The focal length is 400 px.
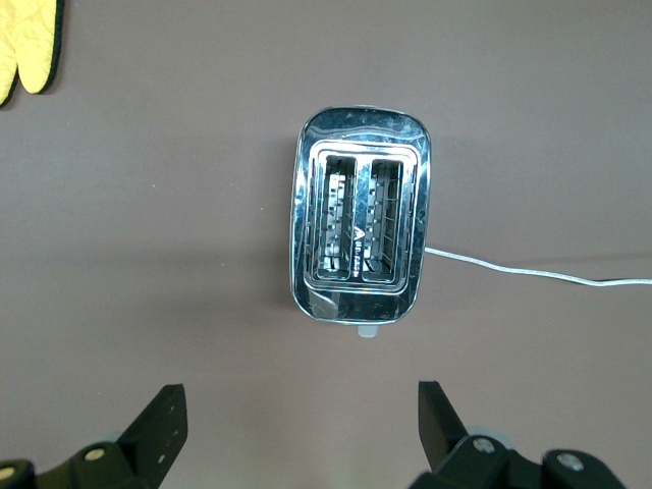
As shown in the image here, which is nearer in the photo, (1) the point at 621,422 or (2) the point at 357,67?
(2) the point at 357,67

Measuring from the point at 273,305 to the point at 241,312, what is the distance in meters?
0.053

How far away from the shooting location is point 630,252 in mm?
635

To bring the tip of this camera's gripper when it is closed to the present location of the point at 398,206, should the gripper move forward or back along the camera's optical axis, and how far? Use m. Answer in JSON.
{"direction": "forward", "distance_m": 0.284}

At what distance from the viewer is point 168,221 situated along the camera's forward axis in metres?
0.624

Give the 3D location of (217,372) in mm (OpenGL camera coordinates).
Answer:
(-186, -212, -658)

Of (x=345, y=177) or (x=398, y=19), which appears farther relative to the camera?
(x=398, y=19)

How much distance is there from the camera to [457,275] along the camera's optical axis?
2.095ft

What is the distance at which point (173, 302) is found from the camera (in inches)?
25.26

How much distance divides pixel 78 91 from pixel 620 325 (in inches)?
37.28

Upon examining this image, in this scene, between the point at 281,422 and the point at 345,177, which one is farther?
the point at 281,422

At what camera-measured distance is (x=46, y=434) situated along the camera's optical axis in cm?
67.1

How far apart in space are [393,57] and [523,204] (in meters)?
0.306

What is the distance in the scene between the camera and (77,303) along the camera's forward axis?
0.641 metres

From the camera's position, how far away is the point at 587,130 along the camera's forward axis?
61.0 centimetres

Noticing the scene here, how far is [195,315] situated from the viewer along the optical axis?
645 mm

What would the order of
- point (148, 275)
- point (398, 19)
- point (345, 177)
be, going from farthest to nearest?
point (148, 275) → point (398, 19) → point (345, 177)

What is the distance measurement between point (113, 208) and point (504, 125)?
62.7 cm

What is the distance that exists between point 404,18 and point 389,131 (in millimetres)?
272

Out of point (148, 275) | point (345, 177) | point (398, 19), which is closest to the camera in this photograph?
point (345, 177)

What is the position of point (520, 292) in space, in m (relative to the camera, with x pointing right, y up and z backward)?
(0.314, -0.077, -0.643)

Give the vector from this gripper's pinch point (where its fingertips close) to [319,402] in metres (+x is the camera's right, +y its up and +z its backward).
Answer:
(-0.004, -0.206, -0.502)

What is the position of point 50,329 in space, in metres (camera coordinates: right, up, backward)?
(-0.461, -0.138, -0.647)

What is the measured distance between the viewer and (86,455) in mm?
103

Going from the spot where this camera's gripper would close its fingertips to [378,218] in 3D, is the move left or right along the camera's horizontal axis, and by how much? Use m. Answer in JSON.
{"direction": "right", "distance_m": 0.070}

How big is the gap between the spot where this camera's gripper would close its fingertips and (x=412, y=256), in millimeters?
313

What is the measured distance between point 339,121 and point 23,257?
22.19 inches
